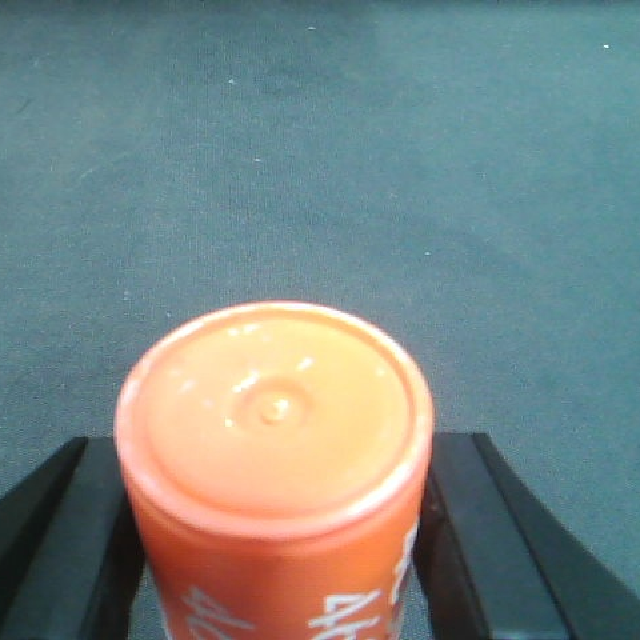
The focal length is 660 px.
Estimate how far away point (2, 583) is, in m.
0.073
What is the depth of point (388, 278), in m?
0.508
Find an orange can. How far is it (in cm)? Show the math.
Position in the image: (276, 420)
Edge pixels: (122, 470), (426, 470)
Span in pixels = 426 - 122 = 304 px
Physical span ≈ 3.9 cm
Depth = focal length * physical span / span in pixels = 660 * 3.9 / 304 = 8.5 cm
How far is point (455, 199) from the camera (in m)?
0.567
